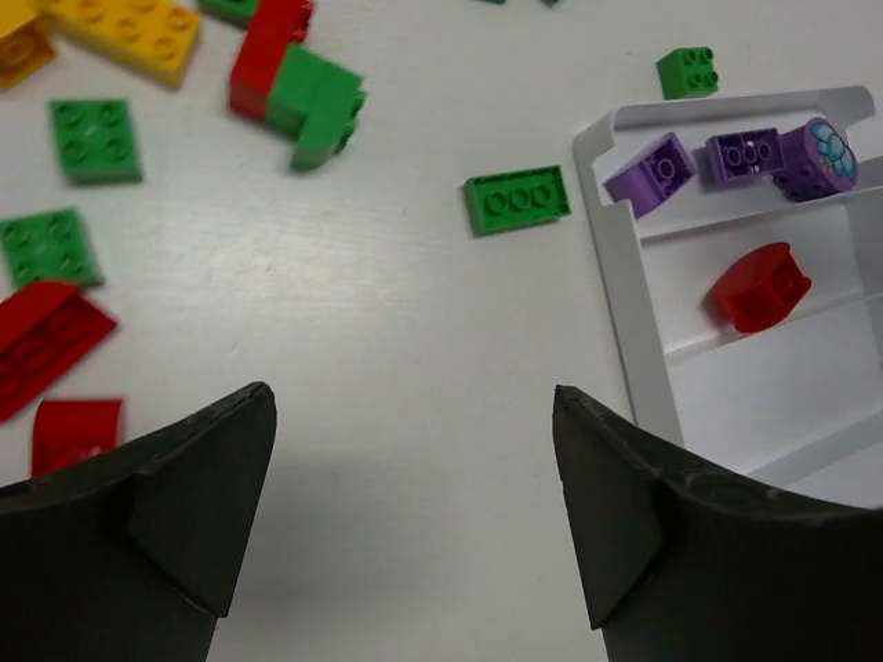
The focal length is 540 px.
**Sideways adjustment for the purple brick at (654, 175)?**
right: 14.6 centimeters

**Horizontal alignment with the green brick at (522, 199) requires moving which way, left or right?**
right

**With 10 centimeters more along my pointing direction, would I still be short of the purple brick at (654, 175)?**
yes

**By how much, and which way, is the yellow brick at (152, 35) off to the side of the gripper?**
left: 12.4 centimeters

